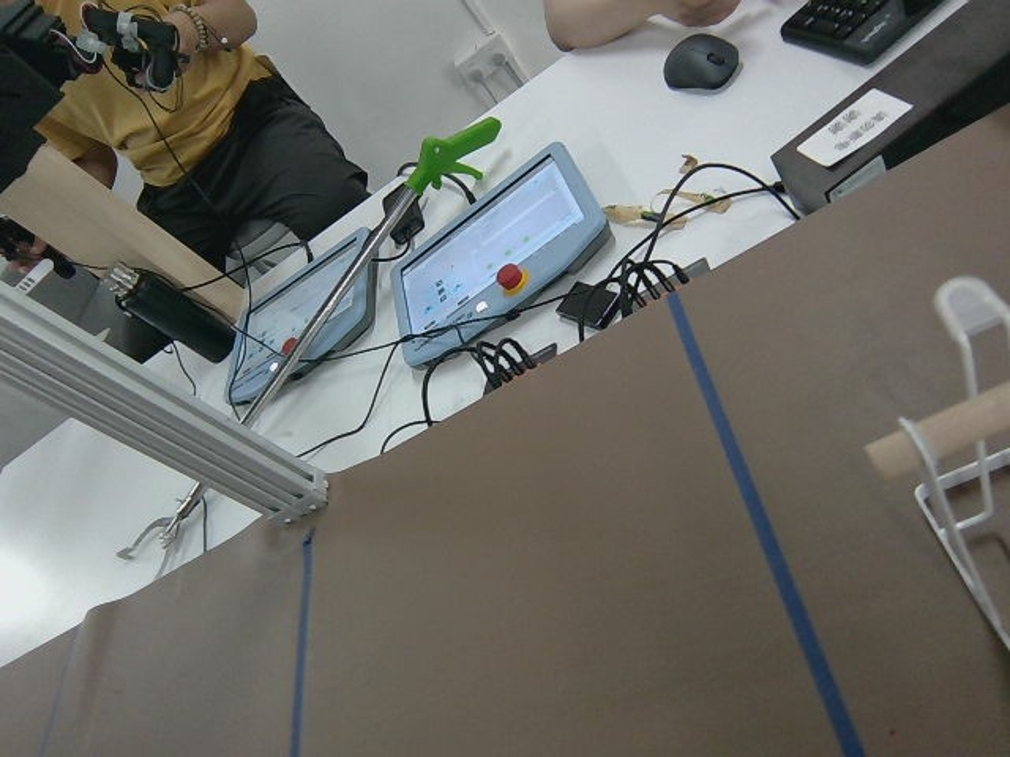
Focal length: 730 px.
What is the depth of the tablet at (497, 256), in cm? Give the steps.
Real size ~ 29.2 cm
Edge pixels: (400, 329), (588, 188)
Apparent size = sqrt((588 - 400)**2 + (329 - 188)**2) = 235 px
Distance = focal length * real size / apparent size = 730 * 29.2 / 235 = 90.7 cm
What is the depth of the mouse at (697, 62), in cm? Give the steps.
Real size ~ 9.2 cm
Edge pixels: (665, 62), (739, 62)
Apparent size = 739 - 665 = 74 px
Distance = focal length * real size / apparent size = 730 * 9.2 / 74 = 90.8 cm
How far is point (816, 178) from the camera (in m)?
0.609
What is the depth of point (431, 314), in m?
0.913
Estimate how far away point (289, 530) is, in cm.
71.3
